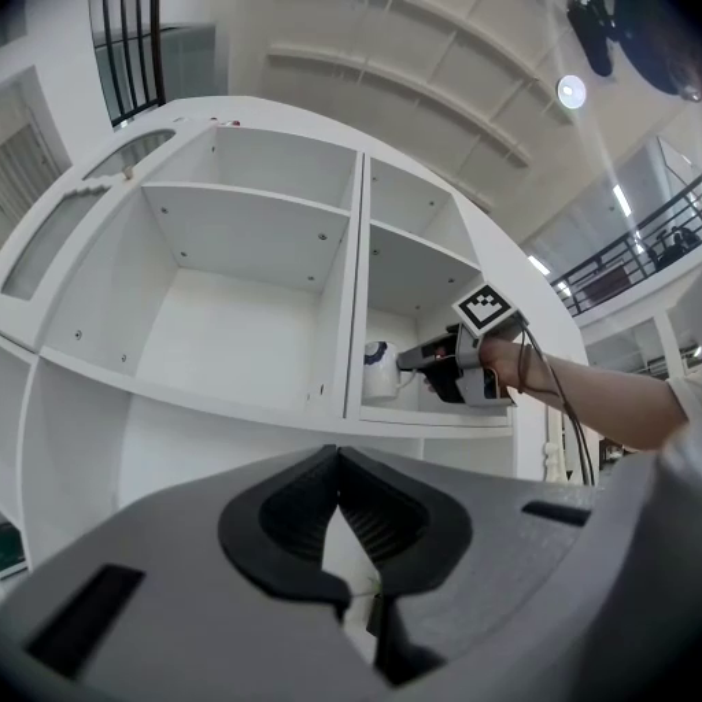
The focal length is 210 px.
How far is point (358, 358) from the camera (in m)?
0.230
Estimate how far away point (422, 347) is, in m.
0.294
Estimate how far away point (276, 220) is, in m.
0.322
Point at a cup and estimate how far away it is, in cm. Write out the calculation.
Pixel: (374, 373)
Opposite edges: (385, 342), (385, 399)
Size in pixels = 399 - 342 = 57 px
Actual size ~ 9.7 cm
Depth = focal length * actual size / size in pixels = 210 * 9.7 / 57 = 35.7 cm
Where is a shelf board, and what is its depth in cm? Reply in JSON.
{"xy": [425, 418], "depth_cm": 22.8}
